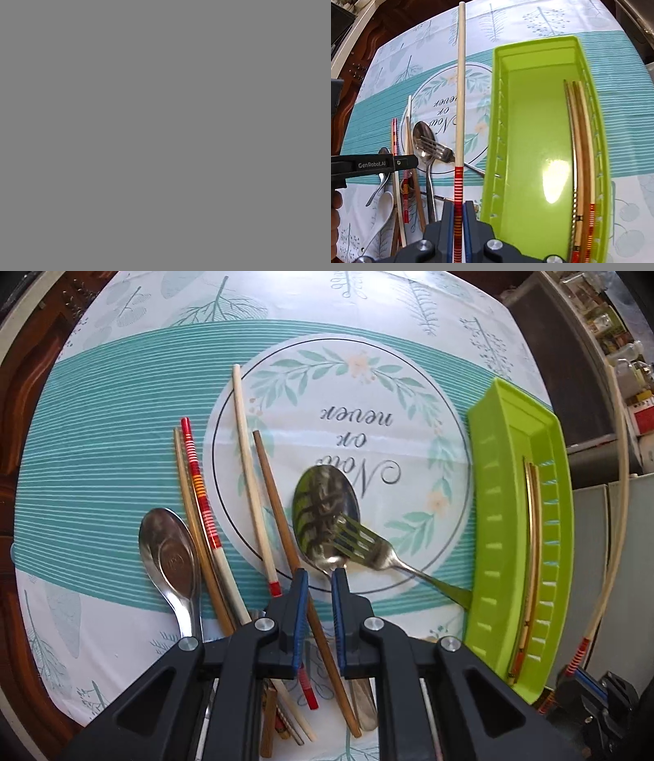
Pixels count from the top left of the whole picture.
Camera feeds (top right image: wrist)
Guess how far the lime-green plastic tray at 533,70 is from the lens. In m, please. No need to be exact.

Roughly 0.27 meters from the viewpoint.

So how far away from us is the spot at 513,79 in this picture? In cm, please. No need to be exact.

Maybe 27 centimeters.

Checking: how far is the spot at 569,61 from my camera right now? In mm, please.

Looks like 248 millimeters.

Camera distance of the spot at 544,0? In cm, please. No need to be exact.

I'd say 34 centimeters.

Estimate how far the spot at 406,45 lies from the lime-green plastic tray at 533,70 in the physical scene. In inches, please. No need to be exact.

About 15 inches apart.

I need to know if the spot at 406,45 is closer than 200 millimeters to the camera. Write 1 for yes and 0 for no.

0

